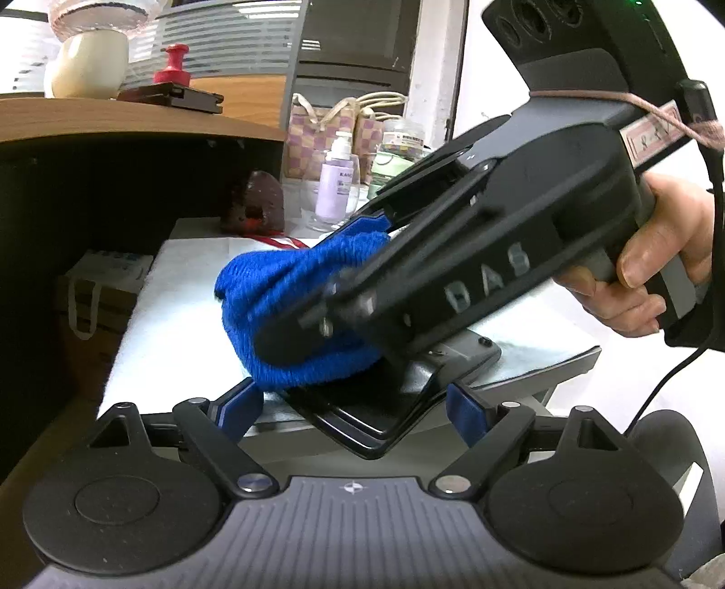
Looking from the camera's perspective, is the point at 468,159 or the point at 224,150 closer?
the point at 468,159

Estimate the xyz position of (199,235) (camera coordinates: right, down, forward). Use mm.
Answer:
(-202, -88, 396)

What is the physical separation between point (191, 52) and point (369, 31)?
1091 mm

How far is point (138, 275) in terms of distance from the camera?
0.68m

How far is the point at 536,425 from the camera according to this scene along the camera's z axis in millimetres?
87

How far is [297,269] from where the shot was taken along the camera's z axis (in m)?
0.12

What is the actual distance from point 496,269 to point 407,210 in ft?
0.30

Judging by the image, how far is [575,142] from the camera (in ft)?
0.23

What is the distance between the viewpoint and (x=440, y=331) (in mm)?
83

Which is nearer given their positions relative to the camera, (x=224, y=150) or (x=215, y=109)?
(x=215, y=109)

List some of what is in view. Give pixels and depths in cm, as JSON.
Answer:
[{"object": "lilac bottle", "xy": [337, 185], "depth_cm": 47.2}, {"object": "white-covered table", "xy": [181, 295], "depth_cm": 24.4}, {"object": "handle", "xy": [94, 313], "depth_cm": 62.6}, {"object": "cloth", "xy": [260, 283], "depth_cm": 12.5}]

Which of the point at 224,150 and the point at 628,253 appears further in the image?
the point at 224,150

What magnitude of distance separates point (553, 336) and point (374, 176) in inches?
14.20

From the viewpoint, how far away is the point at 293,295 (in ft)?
0.40

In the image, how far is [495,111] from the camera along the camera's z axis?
2.027ft

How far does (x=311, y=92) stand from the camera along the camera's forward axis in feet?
4.60

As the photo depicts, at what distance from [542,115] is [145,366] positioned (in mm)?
228

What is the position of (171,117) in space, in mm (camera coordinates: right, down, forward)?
(-174, -176, 248)
